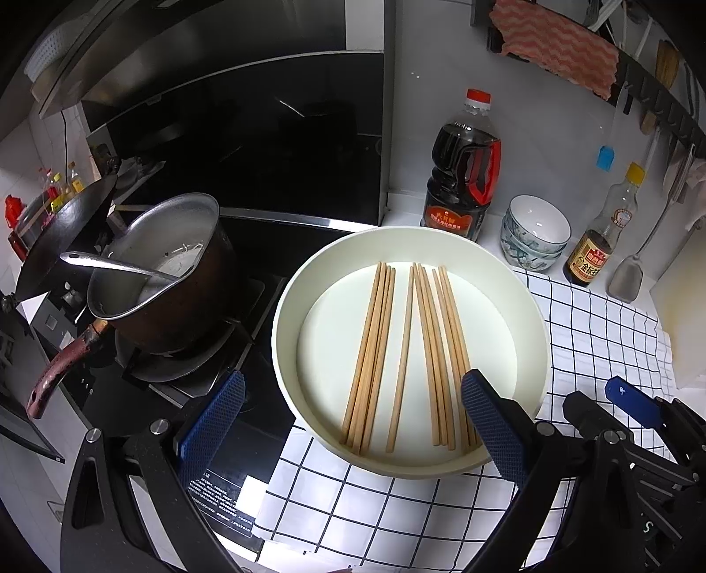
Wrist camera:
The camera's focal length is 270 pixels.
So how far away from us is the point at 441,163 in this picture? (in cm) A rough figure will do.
Approximately 32 cm.
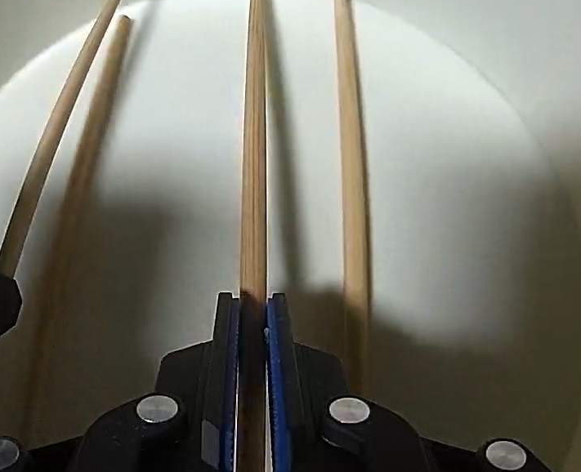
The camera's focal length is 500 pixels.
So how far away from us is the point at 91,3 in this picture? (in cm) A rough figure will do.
Approximately 18 cm.
